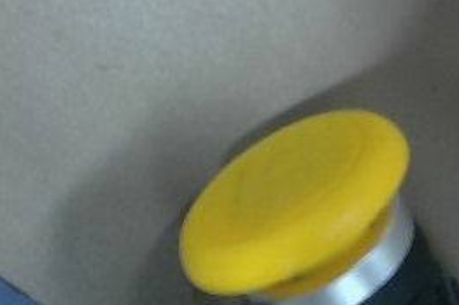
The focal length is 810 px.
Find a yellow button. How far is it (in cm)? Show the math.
Location: (302, 198)
Edge pixels: (182, 233), (405, 172)
Apparent size = sqrt((405 - 182)^2 + (233 - 172)^2) = 231 px
Real size ≈ 3.6 cm
Distance from the camera = focal length * real size / apparent size = 810 * 3.6 / 231 = 12.6 cm
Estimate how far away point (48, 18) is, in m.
0.145
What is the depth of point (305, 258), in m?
0.114
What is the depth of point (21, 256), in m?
0.156
